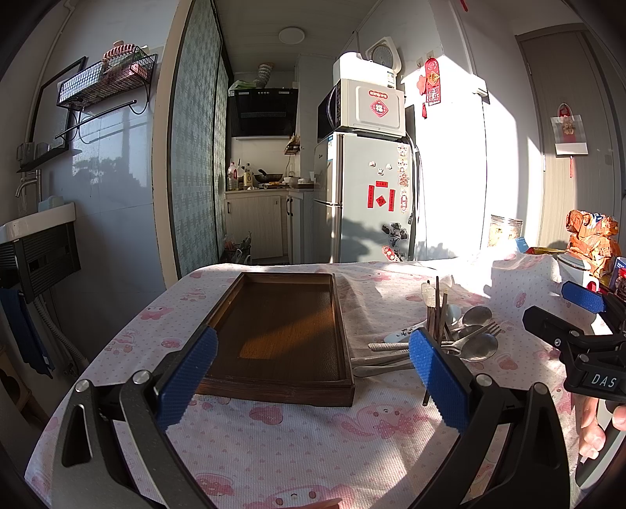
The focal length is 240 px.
### Tell me whether point (x=210, y=126) is closer to the camera than point (x=236, y=83).
yes

### I want to know how far point (x=261, y=80) is from point (x=236, y=83). In meters, please.
0.33 m

### does the camera sit more than 1 m from point (x=306, y=293)
no

### Depth reading at point (x=353, y=358) (meters)?
0.25 m

